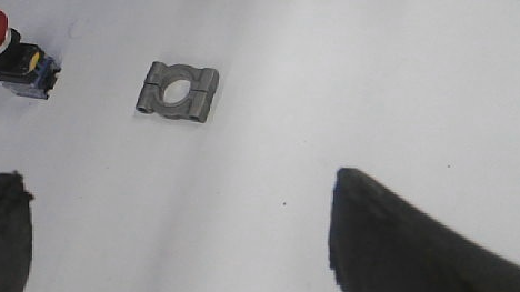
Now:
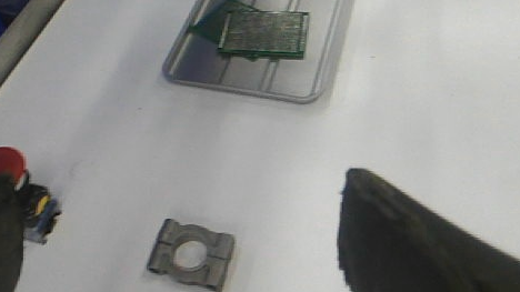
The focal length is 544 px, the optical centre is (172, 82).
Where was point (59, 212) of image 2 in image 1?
[58, 70]
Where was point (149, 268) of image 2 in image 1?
[138, 108]
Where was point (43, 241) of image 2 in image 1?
[45, 97]
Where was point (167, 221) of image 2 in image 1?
[154, 64]
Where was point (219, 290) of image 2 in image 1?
[203, 120]
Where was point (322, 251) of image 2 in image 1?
[304, 75]
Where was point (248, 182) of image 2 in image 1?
[235, 19]
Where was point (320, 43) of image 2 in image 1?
out of view
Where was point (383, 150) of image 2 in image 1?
out of view
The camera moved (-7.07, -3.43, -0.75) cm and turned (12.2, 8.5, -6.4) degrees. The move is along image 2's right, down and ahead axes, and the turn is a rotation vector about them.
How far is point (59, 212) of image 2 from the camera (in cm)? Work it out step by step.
Same point in image 1: (58, 70)
Lens distortion: small
With the camera's turn undone = (58, 70) rotated by (-12.2, -8.5, 6.4) degrees = (-37, 171)
Disparity in x = -37 − 59 = -96 px
Pixels from centre = -37 − 172 = -209 px
Depth = (focal length × move right − pixels from centre × move ahead) ÷ disparity = (544 × (-7.07) − (-209) × (-0.75)) ÷ (-96) = (-3846.08 − 156.75) ÷ (-96) = -4002.83 ÷ (-96) = 41.7 cm
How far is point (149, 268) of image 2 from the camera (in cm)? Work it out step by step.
Same point in image 1: (138, 108)
Lens distortion: small
With the camera's turn undone = (138, 108) rotated by (-12.2, -8.5, 6.4) degrees = (43, 220)
Disparity in x = 43 − 149 = -106 px
Pixels from centre = 43 − 172 = -129 px
Depth = (focal length × move right − pixels from centre × move ahead) ÷ disparity = (544 × (-7.07) − (-129) × (-0.75)) ÷ (-106) = (-3846.08 − 96.75) ÷ (-106) = -3942.83 ÷ (-106) = 37.2 cm
